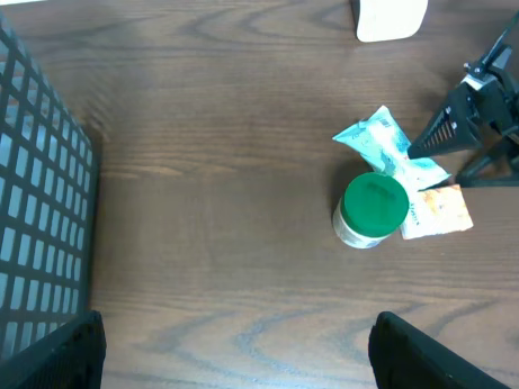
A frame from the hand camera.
the green-lidded jar offset left or right of the jaws - right 140 mm
forward distance from the jaw tips along the gripper's axis to the green-lidded jar - 258 mm
